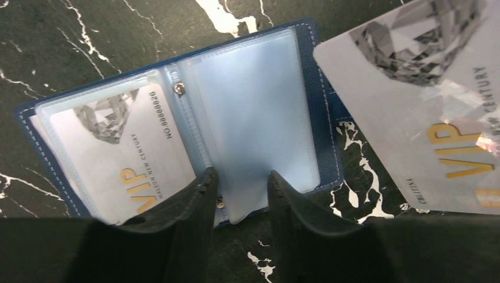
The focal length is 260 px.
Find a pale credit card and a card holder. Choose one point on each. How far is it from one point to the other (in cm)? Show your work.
Pale credit card: at (117, 132), depth ≈ 13.9 cm
Card holder: at (224, 108), depth ≈ 14.6 cm
Gap in the image plane ≈ 6.1 cm
Depth gap = 14.6 − 13.9 = 0.7 cm
Distance = √(gap in the image plane² + depth gap²) = √(6.1² + 0.7²) = 6.1 cm
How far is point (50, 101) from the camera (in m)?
0.128
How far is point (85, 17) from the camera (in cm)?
12.1
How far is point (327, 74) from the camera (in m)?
0.073
